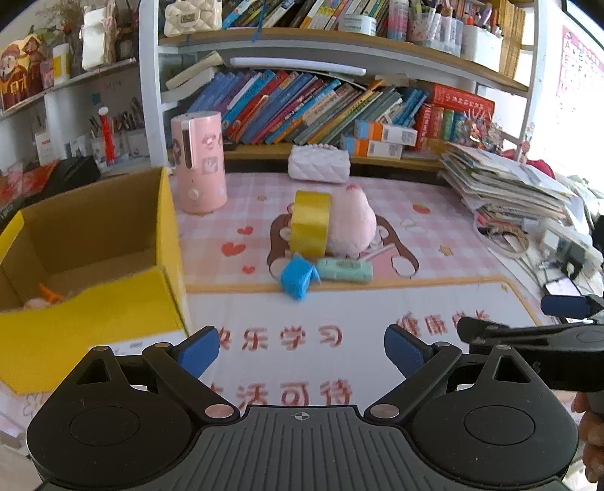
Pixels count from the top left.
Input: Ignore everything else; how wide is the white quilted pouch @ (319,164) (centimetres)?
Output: 12.4 cm
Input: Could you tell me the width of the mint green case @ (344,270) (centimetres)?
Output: 2.7 cm
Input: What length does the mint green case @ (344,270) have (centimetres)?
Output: 6.7 cm
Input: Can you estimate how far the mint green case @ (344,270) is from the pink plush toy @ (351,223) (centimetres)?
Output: 5.7 cm
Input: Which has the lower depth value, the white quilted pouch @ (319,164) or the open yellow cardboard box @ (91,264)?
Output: The open yellow cardboard box
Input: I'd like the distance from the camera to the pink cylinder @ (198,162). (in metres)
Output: 0.394 m
